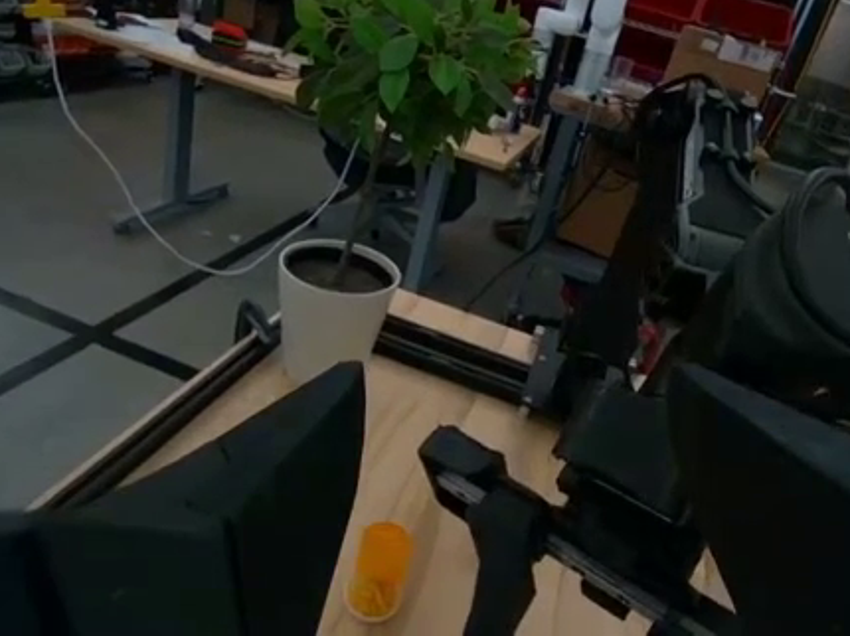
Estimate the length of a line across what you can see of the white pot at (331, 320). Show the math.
True size ≈ 11.3 cm
Edge pixels: (281, 311), (386, 311)
Apparent size = 386 - 281 = 105 px
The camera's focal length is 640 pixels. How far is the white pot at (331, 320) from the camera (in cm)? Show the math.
Distance from the camera = focal length × true size / apparent size = 640 × 11.3 / 105 = 68.9 cm
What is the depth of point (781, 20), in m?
4.224
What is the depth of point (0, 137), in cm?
327.5
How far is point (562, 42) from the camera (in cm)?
238.9
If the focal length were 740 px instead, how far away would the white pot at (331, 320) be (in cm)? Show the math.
Distance from the camera = focal length × true size / apparent size = 740 × 11.3 / 105 = 79.6 cm
